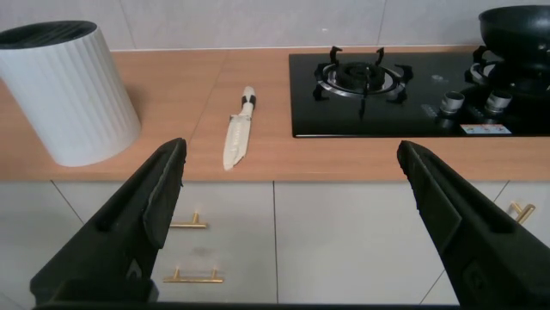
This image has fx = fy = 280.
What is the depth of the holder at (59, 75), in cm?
43.2
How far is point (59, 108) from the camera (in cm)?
41.0
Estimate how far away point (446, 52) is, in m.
0.838
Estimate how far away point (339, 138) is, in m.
0.521
